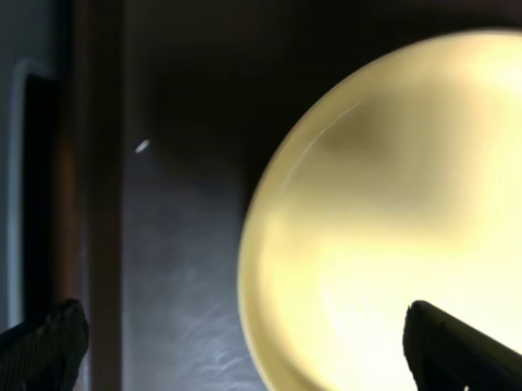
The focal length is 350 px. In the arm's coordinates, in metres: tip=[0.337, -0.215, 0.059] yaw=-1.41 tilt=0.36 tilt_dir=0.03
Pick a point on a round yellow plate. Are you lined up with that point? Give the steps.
Round yellow plate: pixel (418, 205)
Going straight down, the gripper lands at: (231, 255)
Error right in the image ≈ 0.084 m
Error up in the image ≈ 0.024 m
Image right, in the arm's axes = (cos(yaw), sin(yaw)) = (cos(-1.41), sin(-1.41)) = (0.160, -0.987)
Image up, in the arm's axes = (-sin(yaw), cos(yaw)) = (0.987, 0.160)
Move = error right × image right + error up × image up = 0.084 × (0.160, -0.987) + 0.024 × (0.987, 0.160) = (0.037, -0.079) m
New position = tip + move = (0.337, -0.215) + (0.037, -0.079) = (0.374, -0.294) m
Length of the move = √(0.037² + (-0.079)²) = 0.087 m
Lined up (within 0.02 m)? 0.087 ≥ 0.02, so no
